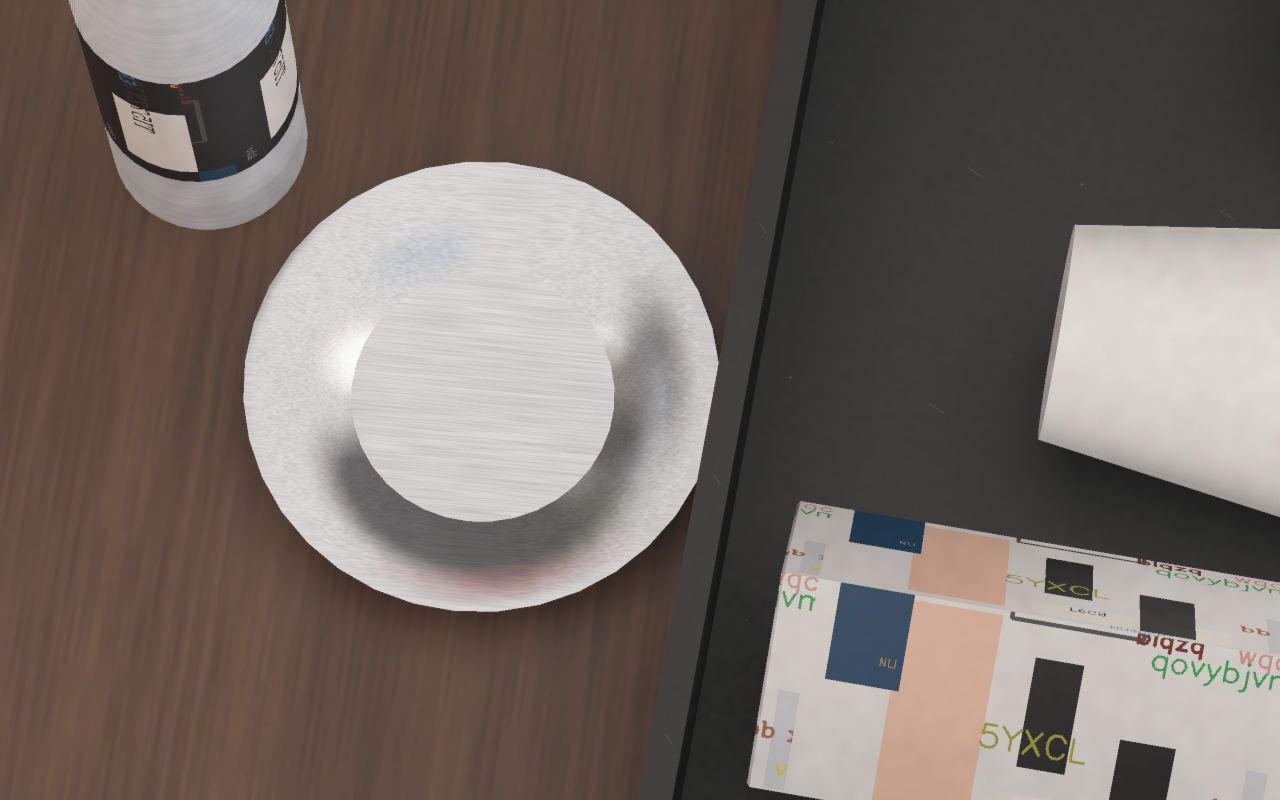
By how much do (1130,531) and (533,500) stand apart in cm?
17.8

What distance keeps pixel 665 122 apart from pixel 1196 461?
208 mm

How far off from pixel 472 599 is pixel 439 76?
6.85 inches

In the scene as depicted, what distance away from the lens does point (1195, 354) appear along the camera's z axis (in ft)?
4.338

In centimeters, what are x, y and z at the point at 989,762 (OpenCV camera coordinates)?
(9.7, 10.1, 129.8)

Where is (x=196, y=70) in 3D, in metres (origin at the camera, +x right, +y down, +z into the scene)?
(-0.124, -0.092, 1.308)

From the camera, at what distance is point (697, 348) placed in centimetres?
139.5

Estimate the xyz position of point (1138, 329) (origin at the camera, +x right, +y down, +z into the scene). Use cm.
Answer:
(14.2, -2.0, 132.6)

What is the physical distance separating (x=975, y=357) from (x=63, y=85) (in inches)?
11.54

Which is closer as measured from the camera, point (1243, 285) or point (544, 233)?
point (1243, 285)

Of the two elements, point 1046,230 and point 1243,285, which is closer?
point 1243,285

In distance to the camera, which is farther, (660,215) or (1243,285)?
(660,215)

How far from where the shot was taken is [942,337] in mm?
1409

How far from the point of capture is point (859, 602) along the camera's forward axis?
50.76 inches

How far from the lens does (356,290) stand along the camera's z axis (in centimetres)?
140.7

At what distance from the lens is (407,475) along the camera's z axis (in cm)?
139.4

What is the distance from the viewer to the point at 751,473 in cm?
139.5

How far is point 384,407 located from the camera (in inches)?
55.16

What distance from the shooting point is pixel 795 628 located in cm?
129.3

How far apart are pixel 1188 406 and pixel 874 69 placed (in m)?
0.174

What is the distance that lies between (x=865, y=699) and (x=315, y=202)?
0.828 ft
